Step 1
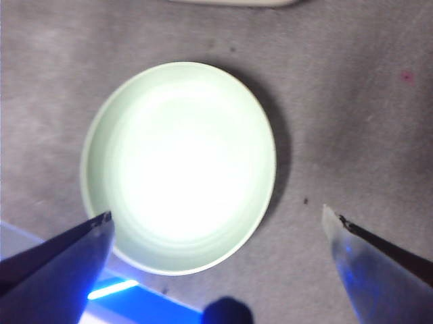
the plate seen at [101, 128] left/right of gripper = left
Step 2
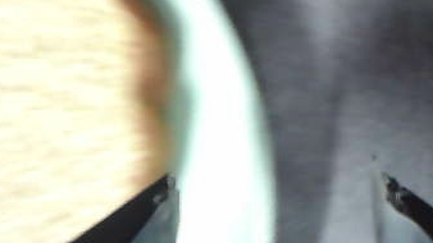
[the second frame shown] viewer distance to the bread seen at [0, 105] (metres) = 0.181
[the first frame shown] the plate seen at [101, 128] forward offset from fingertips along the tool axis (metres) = 0.192
